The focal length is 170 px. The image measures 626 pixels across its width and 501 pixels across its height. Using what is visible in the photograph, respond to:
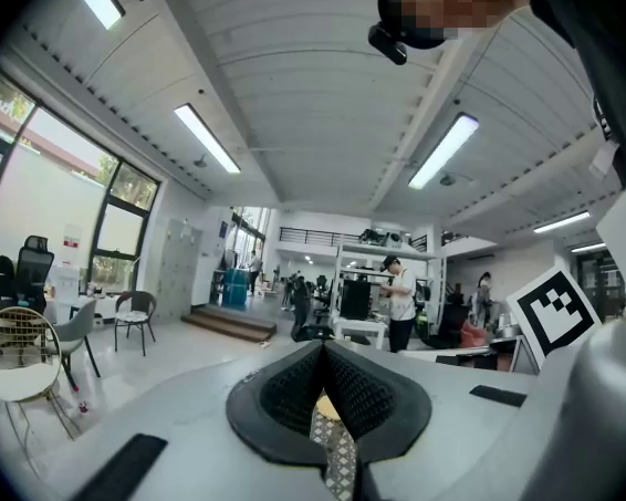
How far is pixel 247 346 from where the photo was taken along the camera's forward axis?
225.5cm

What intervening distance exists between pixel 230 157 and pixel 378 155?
1931mm

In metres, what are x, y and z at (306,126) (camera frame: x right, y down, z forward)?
(-0.081, -1.462, 1.734)

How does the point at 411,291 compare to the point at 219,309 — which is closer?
the point at 411,291

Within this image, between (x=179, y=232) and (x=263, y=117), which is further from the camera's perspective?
(x=179, y=232)

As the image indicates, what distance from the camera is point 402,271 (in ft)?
6.75

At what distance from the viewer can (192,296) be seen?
119.03 inches

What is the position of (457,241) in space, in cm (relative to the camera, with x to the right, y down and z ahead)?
(485.6, -35.6, 457.2)

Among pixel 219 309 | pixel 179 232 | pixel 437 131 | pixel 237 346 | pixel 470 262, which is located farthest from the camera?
pixel 470 262

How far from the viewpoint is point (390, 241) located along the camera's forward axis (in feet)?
9.75

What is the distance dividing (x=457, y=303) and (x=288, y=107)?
11.766 feet

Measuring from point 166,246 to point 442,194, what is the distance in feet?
16.10

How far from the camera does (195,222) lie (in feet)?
11.40

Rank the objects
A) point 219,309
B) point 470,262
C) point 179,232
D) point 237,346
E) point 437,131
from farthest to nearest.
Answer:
point 470,262, point 219,309, point 179,232, point 237,346, point 437,131

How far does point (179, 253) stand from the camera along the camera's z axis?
267.1cm

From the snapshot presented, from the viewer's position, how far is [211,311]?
119.72 inches

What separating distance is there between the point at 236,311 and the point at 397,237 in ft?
12.07

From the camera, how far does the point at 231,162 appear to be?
6.457ft

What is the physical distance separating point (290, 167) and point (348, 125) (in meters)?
1.21

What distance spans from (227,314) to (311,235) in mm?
3767

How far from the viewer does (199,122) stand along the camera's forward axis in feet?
4.18

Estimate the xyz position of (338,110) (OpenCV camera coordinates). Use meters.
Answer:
(0.257, -1.474, 1.458)

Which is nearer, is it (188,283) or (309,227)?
(188,283)
